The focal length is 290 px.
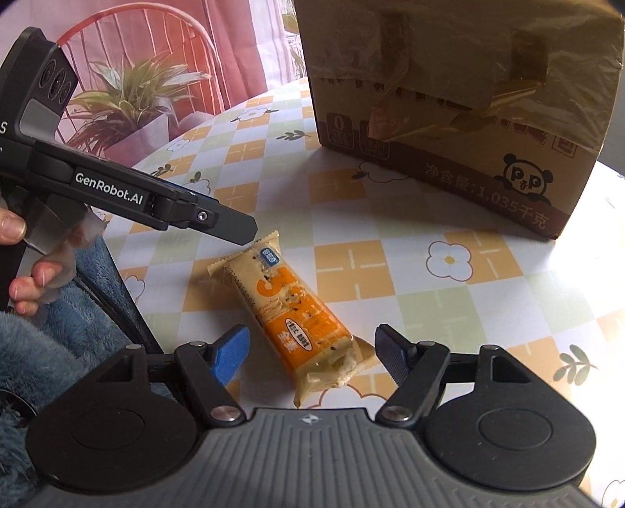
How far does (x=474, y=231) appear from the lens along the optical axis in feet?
0.74

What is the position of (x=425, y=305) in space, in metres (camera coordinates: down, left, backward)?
(0.033, -0.081, -0.190)

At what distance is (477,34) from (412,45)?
58 millimetres

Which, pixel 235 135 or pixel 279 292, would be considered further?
pixel 235 135

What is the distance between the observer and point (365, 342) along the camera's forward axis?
172 millimetres

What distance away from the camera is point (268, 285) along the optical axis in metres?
0.18

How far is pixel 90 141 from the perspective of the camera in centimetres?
36.8

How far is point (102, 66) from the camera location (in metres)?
0.31

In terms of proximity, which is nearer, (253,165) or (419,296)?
(419,296)

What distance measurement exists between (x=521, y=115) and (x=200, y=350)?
0.24 m

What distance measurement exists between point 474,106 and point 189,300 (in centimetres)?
27.6

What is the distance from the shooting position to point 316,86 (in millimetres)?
279

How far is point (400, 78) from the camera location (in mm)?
205

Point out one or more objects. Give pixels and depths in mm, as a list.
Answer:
- tall cardboard box (461,97): 179 mm
- flowered checked tablecloth (391,281): 208 mm
- orange-and-cream wrapped snack bar (291,313): 169 mm

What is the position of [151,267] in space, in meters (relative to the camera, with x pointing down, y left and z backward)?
(0.009, 0.157, -0.259)

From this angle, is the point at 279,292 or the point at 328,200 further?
the point at 328,200

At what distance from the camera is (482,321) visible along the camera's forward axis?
0.17 metres

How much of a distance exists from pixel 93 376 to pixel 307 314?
0.12 metres
